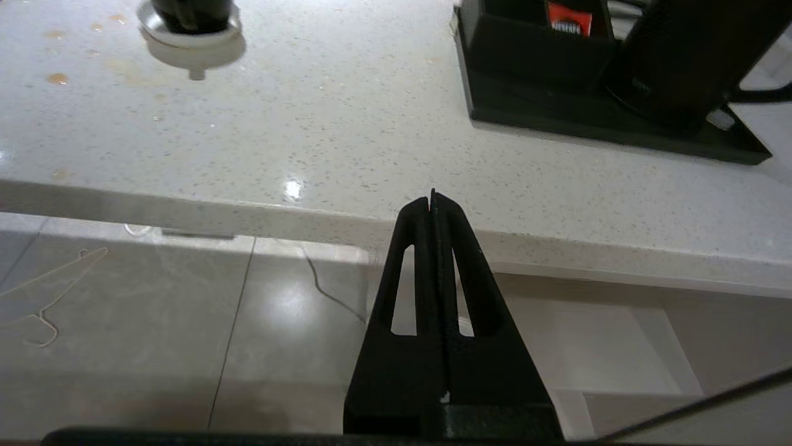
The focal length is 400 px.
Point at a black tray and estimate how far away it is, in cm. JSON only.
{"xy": [510, 101], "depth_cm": 43.8}
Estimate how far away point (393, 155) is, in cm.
35.4
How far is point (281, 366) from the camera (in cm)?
111.2
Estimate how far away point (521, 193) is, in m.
0.356
